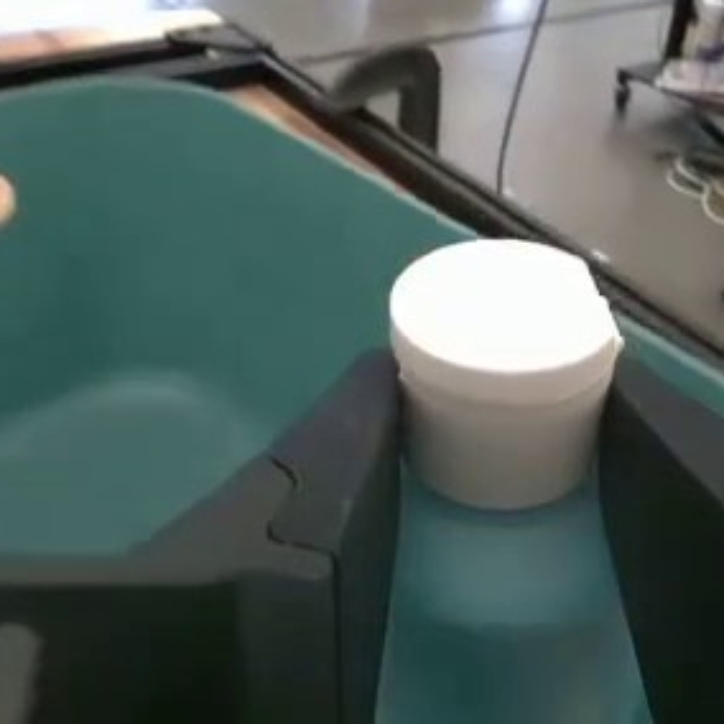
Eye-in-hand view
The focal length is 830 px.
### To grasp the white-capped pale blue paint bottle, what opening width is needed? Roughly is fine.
About 24 mm

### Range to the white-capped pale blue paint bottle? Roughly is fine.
About 89 mm

